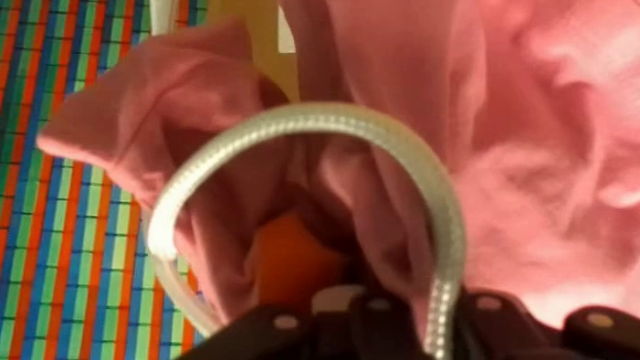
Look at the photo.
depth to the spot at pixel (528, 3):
165 millimeters.
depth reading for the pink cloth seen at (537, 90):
168 millimeters.
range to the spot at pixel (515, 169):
163 millimeters.
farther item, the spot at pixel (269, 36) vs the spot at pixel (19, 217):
The spot at pixel (19, 217).
